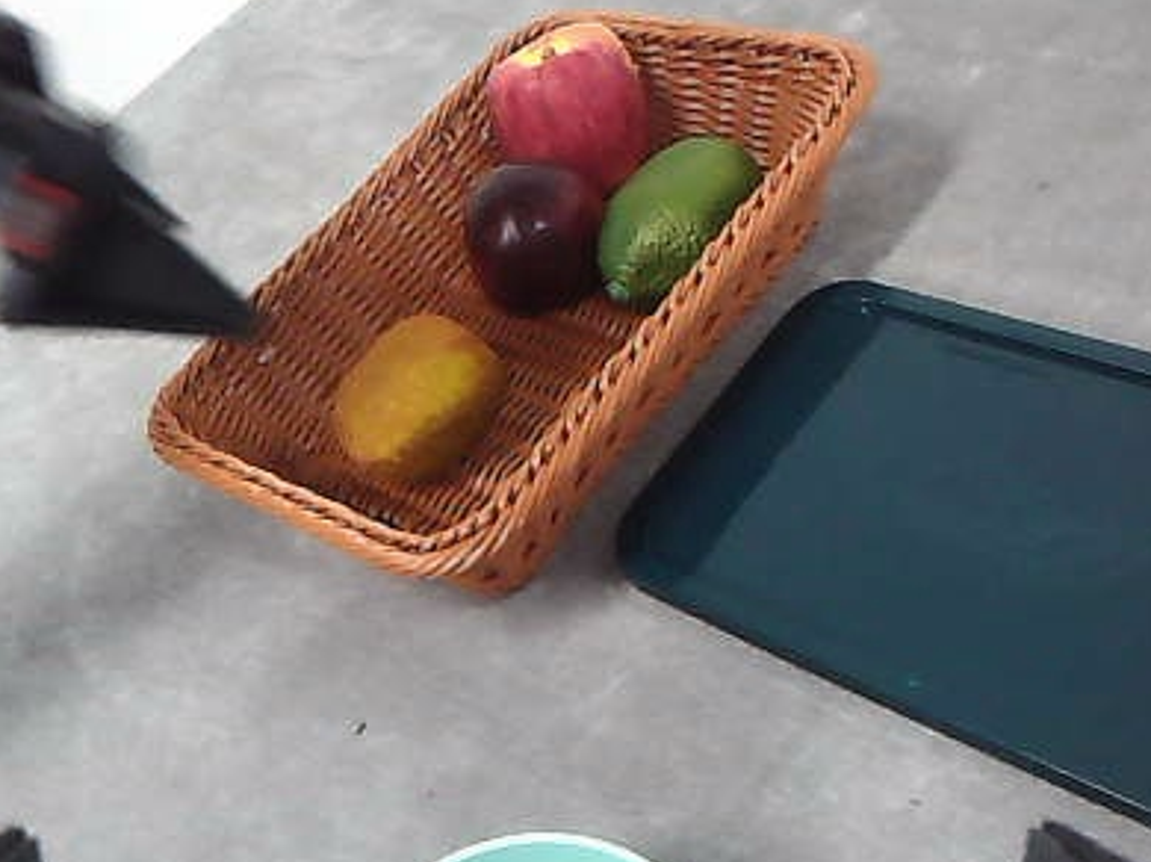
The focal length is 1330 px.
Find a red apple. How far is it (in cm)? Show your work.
Location: (562, 95)
Opposite edges: (504, 150), (638, 82)
Size in pixels = √((638 − 504)² + (150 − 82)²) = 150 px
True size ≈ 6.4 cm
Depth = focal length × true size / size in pixels = 1330 × 6.4 / 150 = 56.7 cm
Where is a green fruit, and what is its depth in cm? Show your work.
Location: (674, 205)
Opposite edges: (606, 277), (737, 146)
Size in pixels = √((737 − 606)² + (277 − 146)²) = 185 px
True size ≈ 7.3 cm
Depth = focal length × true size / size in pixels = 1330 × 7.3 / 185 = 52.5 cm
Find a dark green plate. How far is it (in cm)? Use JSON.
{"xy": [1140, 574], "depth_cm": 41.7}
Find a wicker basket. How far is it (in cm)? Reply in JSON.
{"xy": [243, 435], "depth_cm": 55.9}
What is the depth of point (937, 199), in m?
0.556
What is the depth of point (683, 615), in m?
0.470
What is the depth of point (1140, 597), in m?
0.412
